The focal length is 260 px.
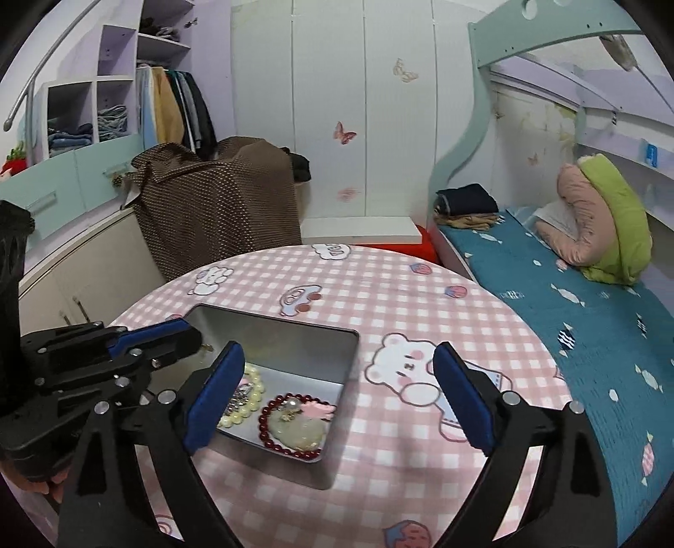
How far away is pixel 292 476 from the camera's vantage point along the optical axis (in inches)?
4.71

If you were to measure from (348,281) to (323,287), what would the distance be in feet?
0.11

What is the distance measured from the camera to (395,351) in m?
0.24

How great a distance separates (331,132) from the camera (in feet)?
4.20

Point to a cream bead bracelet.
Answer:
[249,401]

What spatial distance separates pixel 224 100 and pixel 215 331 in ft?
4.81

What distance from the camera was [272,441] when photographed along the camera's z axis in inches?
6.24

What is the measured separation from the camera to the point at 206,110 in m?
1.07

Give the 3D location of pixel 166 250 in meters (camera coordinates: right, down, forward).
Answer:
(-0.674, -0.095, 0.866)

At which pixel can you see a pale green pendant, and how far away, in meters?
(297,432), 0.163 meters

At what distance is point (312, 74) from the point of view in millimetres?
1101

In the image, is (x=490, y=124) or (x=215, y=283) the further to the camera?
(x=490, y=124)

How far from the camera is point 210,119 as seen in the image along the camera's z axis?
1.13 m

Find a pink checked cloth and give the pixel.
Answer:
(421,304)

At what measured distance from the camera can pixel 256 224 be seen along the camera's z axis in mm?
818

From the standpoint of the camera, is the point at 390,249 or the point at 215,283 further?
the point at 390,249

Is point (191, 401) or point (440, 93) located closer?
point (191, 401)

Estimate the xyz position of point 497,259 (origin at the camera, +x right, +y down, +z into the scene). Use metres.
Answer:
(0.666, -0.061, 0.933)

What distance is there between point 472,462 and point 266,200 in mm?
937

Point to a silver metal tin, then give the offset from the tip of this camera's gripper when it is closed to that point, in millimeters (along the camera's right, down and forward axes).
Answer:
(295, 333), offset (-31, 7, 55)

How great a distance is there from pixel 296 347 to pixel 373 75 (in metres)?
1.45
